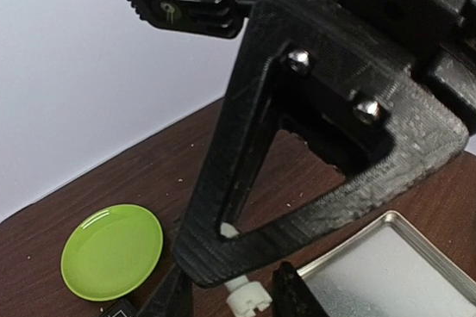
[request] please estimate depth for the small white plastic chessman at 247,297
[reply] 7.0 cm
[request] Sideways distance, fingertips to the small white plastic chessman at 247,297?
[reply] right 0.4 cm
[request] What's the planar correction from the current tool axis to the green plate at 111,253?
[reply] left 15.5 cm / down 20.1 cm
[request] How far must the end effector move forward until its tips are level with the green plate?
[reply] 16.9 cm
